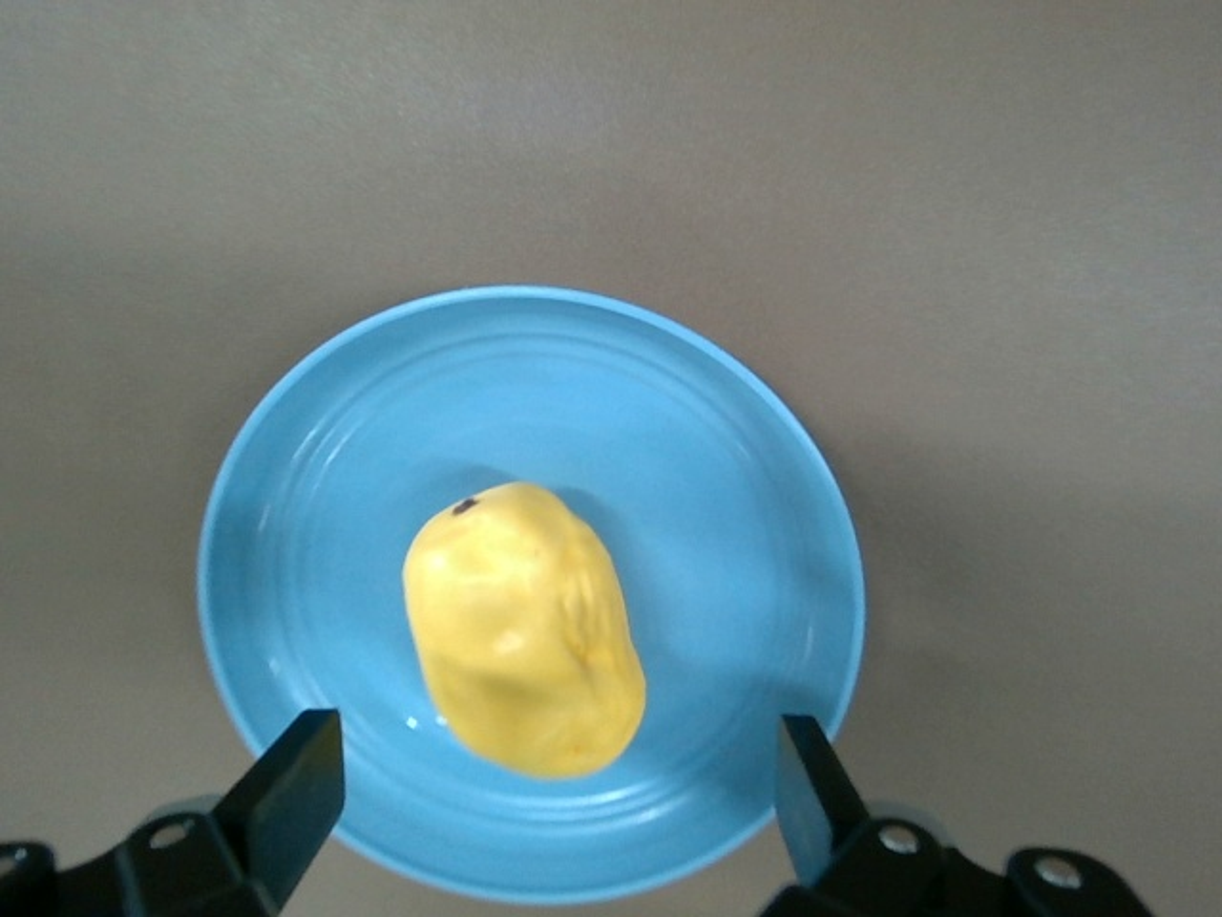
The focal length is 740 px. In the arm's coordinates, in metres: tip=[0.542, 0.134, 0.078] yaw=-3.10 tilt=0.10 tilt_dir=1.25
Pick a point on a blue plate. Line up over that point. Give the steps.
Blue plate: at (461, 392)
Where the gripper would land: (577, 666)
Gap right in the picture ~ -0.036 m
Gap up in the picture ~ 0.068 m
Picture right, in the arm's axes = (cos(yaw), sin(yaw)) = (cos(-3.10), sin(-3.10)) = (-0.999, -0.042)
Picture up, in the arm's axes = (-sin(yaw), cos(yaw)) = (0.042, -0.999)
Move = gap right * picture right + gap up * picture up = -0.036 * (-0.999, -0.042) + 0.068 * (0.042, -0.999) = (0.039, -0.066) m
Target = tip + move = (0.542, 0.134) + (0.039, -0.066) = (0.581, 0.068) m
Distance to move = sqrt(0.039**2 + (-0.066)**2) = 0.077 m
Lined up already (within 0.02 m)? 0.077 >= 0.02, so no
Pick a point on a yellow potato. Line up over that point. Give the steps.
Yellow potato: at (510, 583)
Where the gripper would land: (577, 666)
Gap right in the picture ~ -0.017 m
Gap up in the picture ~ 0.023 m
Picture right, in the arm's axes = (cos(yaw), sin(yaw)) = (cos(-3.10), sin(-3.10)) = (-0.999, -0.042)
Picture up, in the arm's axes = (-sin(yaw), cos(yaw)) = (0.042, -0.999)
Move = gap right * picture right + gap up * picture up = -0.017 * (-0.999, -0.042) + 0.023 * (0.042, -0.999) = (0.018, -0.022) m
Target = tip + move = (0.542, 0.134) + (0.018, -0.022) = (0.560, 0.112) m
Distance to move = sqrt(0.018**2 + (-0.022)**2) = 0.028 m
Lined up already (within 0.02 m)? 0.028 >= 0.02, so no
